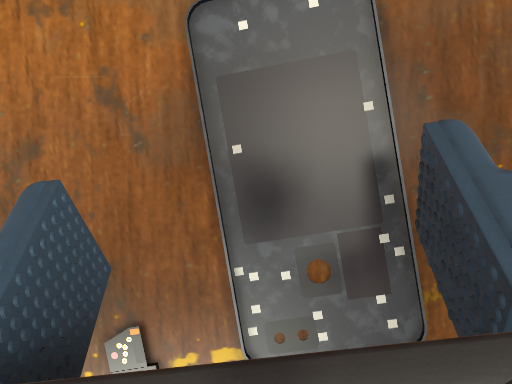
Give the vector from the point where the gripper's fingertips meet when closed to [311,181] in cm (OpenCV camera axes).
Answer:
(2.6, -0.8, 6.1)

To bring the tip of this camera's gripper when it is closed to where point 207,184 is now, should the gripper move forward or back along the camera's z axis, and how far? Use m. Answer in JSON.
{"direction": "forward", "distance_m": 0.066}

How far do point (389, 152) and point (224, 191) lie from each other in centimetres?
7.0

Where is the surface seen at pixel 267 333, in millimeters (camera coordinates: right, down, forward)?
(5, 61, 198)

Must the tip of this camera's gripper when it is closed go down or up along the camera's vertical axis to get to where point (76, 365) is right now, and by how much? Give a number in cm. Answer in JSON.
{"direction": "down", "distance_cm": 4.1}

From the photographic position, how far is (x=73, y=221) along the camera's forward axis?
12.7cm

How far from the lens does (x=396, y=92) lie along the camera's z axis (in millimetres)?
188

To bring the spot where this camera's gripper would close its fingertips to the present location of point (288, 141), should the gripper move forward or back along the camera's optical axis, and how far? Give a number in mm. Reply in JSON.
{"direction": "forward", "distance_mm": 61}

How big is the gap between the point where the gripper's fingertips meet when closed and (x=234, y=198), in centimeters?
6.5

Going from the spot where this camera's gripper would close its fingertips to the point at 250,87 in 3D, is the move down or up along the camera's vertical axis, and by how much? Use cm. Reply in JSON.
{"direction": "up", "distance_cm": 4.7}

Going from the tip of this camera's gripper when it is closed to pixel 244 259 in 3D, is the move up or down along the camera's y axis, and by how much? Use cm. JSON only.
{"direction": "down", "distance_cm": 2.5}

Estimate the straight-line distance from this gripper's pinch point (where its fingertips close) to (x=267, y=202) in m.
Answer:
0.064

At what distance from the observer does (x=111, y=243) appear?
0.667ft

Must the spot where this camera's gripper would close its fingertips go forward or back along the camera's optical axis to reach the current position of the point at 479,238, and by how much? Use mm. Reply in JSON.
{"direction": "back", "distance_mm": 44}

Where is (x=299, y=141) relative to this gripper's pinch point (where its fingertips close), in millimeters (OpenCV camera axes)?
(21, -24, 61)

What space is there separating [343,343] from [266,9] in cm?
14.3

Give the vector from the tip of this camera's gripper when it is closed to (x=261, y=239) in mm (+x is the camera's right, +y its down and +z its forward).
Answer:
(5, 17, 64)

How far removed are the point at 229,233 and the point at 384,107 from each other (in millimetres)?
83

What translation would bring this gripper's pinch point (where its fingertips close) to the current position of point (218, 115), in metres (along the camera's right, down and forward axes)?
(-0.013, -0.036, 0.063)

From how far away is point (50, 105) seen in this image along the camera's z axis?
0.665 ft
